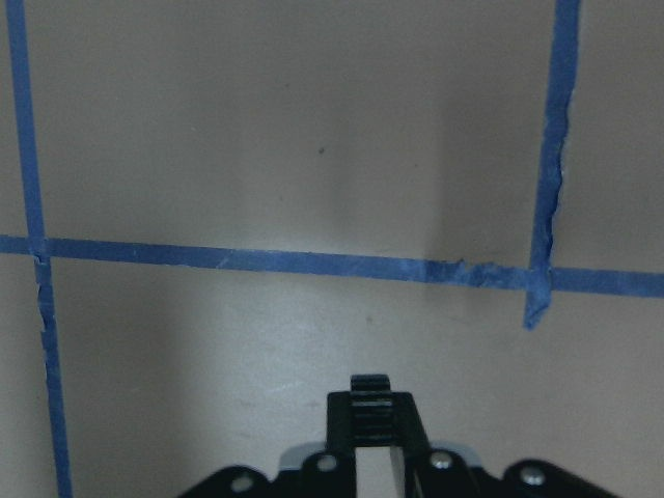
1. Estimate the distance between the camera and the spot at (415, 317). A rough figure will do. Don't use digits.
eight inches
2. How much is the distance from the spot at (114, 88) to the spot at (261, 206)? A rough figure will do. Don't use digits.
four inches
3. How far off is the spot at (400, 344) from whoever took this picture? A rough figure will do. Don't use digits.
nine inches
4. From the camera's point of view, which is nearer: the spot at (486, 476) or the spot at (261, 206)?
the spot at (486, 476)
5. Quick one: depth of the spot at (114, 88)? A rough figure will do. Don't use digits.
nine inches
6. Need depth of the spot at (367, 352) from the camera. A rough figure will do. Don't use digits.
nine inches
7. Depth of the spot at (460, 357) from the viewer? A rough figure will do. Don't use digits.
eight inches
